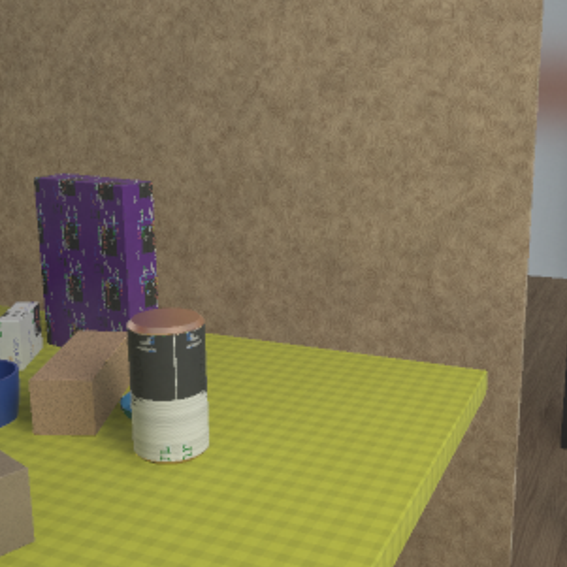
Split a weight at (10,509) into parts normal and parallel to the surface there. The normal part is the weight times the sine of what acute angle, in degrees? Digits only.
0
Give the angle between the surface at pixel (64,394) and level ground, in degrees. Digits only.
90
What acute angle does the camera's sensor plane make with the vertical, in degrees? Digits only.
15
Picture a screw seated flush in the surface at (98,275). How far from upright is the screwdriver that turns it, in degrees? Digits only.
90
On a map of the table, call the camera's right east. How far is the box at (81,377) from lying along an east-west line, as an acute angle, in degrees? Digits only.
86
